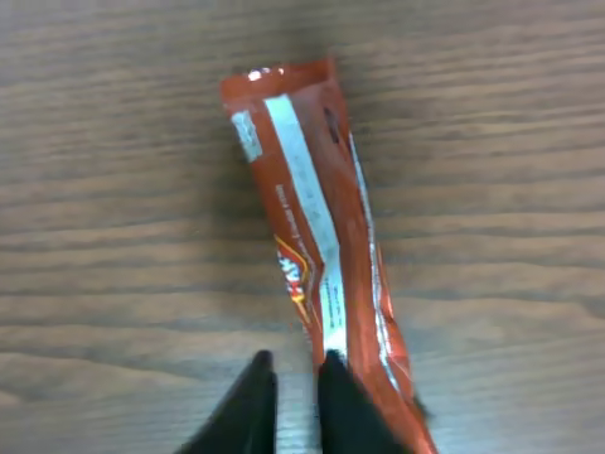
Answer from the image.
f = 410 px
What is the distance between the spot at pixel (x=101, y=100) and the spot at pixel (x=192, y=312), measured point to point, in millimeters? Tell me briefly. 104 mm
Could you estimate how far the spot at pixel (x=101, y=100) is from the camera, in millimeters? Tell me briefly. 183 mm, roughly.
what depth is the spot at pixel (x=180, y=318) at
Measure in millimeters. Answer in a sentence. That's 173 mm.
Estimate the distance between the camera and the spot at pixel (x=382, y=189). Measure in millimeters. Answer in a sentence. The camera is 175 mm from the spot at pixel (x=382, y=189).
